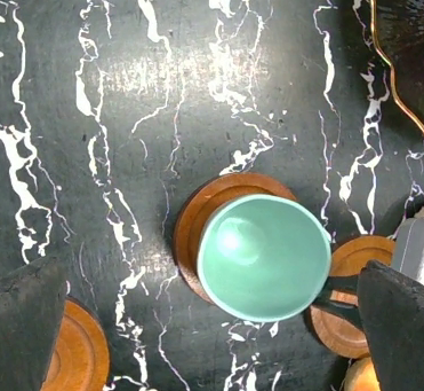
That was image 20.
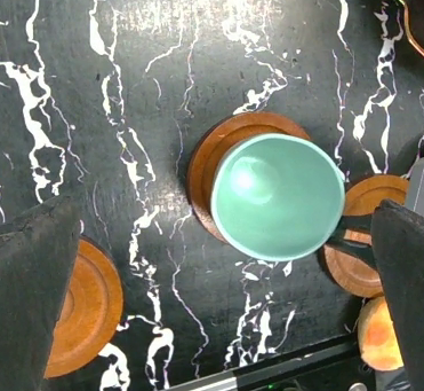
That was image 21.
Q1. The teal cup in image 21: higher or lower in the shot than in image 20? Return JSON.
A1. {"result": "higher"}

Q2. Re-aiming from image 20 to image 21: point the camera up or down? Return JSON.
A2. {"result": "down"}

